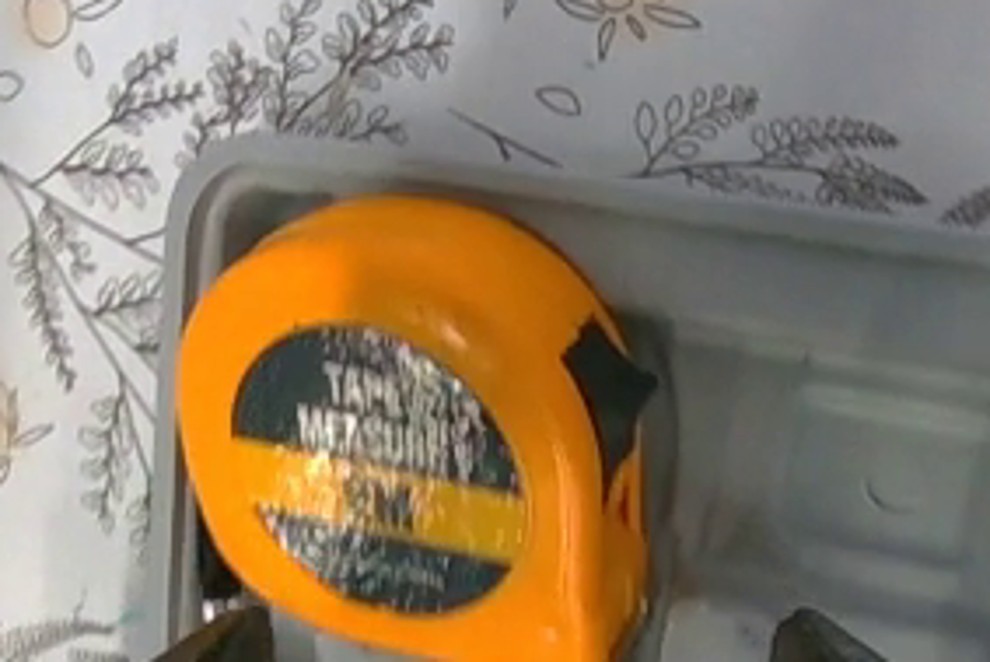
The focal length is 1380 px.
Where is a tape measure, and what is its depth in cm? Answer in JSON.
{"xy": [414, 397], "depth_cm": 16.0}
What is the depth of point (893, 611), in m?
0.174
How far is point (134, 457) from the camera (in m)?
0.221
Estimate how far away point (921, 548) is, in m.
0.174
